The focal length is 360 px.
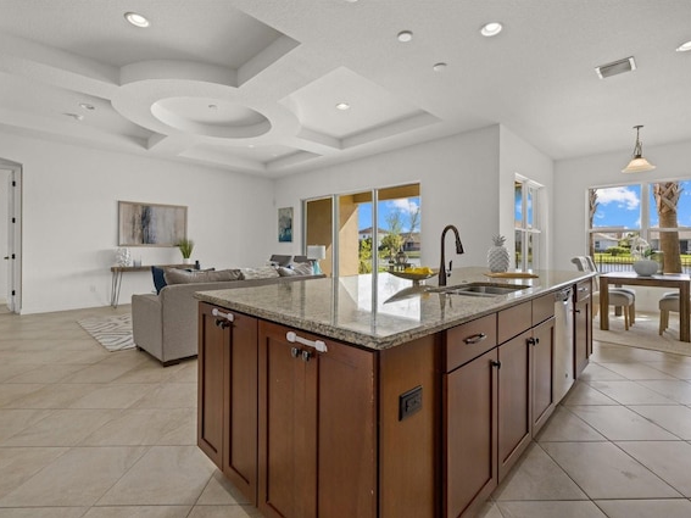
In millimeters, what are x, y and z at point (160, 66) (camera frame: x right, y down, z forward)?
(-1838, -1914, 3627)

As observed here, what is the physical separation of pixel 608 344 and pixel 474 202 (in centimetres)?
232

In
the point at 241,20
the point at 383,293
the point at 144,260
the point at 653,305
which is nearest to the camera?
the point at 383,293

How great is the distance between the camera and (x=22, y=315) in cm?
568

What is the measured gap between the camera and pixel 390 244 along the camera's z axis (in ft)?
21.2

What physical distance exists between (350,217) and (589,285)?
488 cm

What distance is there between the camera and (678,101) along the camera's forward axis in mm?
3938

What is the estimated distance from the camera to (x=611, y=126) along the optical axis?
4.77 metres

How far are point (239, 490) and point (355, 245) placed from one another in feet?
19.3

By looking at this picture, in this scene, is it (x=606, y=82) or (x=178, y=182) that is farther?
(x=178, y=182)

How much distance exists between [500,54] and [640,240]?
333 cm

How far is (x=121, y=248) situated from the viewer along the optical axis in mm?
6613

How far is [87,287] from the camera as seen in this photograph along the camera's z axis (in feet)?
20.8

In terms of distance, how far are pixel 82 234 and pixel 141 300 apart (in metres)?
3.78

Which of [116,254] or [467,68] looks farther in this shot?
[116,254]

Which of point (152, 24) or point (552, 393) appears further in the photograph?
point (152, 24)

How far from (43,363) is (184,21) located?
3.25 meters

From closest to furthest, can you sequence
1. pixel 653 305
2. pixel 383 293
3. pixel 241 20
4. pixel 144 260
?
pixel 383 293, pixel 241 20, pixel 653 305, pixel 144 260

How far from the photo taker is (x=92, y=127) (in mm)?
5688

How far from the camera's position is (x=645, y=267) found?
14.1 ft

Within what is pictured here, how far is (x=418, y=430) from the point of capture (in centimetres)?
107

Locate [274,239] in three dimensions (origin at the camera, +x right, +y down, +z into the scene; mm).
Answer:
(-1673, -462, 8602)

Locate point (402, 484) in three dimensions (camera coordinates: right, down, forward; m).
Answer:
(0.16, 0.64, 1.01)
